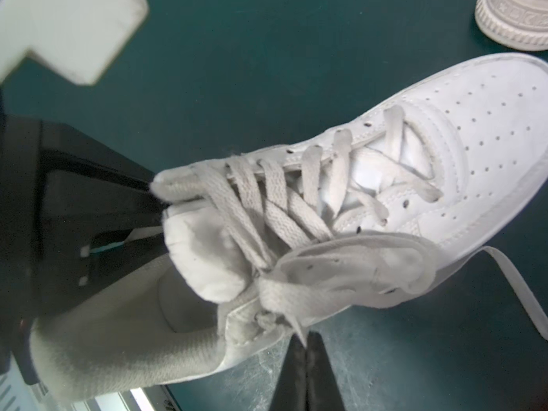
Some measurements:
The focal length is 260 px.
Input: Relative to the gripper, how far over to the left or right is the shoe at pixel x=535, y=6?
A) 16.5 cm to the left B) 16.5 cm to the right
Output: B
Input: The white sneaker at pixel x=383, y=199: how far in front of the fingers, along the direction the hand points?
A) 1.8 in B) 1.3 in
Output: A
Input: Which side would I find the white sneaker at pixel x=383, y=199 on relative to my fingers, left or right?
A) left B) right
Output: B
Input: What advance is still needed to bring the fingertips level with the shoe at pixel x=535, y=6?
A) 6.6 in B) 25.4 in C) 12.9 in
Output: A
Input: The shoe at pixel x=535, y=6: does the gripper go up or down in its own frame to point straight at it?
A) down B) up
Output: B
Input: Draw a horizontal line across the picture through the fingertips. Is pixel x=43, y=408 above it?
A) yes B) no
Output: B
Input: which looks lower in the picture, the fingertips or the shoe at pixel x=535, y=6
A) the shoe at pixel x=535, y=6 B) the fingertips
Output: B
